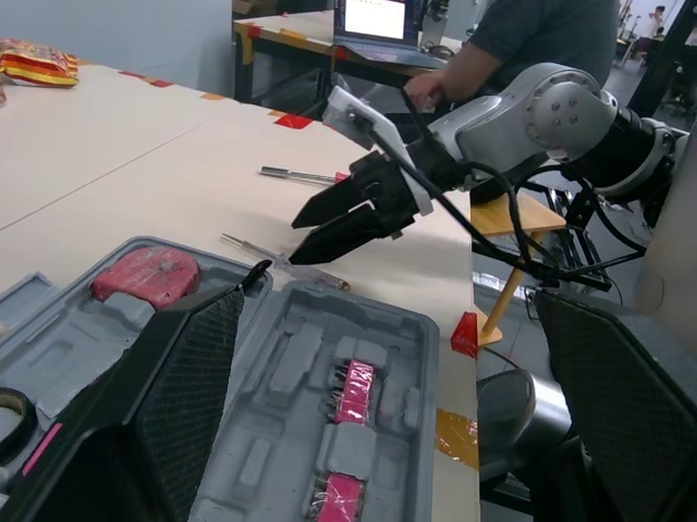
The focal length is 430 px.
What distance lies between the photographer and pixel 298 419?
234 millimetres

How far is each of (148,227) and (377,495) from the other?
0.28 meters

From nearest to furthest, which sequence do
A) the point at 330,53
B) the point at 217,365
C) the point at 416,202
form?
the point at 217,365 → the point at 416,202 → the point at 330,53

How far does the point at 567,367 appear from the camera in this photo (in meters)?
0.09

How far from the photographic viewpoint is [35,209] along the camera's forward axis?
35.9 cm

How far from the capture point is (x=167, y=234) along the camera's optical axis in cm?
35.9

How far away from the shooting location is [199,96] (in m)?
0.68

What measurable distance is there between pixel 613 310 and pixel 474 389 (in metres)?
0.22

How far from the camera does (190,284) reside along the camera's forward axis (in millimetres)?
298

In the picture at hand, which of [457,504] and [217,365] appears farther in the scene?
[457,504]

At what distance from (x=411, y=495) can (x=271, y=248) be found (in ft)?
0.74

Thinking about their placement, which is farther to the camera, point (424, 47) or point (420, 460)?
point (424, 47)

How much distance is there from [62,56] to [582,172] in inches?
27.80

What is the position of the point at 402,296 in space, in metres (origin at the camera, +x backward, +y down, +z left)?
(-0.346, 0.026, -0.040)

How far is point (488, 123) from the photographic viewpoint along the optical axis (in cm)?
30.1

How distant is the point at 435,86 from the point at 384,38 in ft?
1.45

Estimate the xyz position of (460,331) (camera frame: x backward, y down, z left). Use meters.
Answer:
(-0.328, 0.052, -0.082)

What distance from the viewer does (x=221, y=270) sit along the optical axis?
0.32 metres

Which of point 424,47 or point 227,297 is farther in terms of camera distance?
point 424,47

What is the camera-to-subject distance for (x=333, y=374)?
26.5 cm

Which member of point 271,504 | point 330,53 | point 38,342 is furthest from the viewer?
point 330,53

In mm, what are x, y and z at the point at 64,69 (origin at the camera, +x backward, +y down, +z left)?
(-586, -274, 404)

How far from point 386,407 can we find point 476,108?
22.2cm
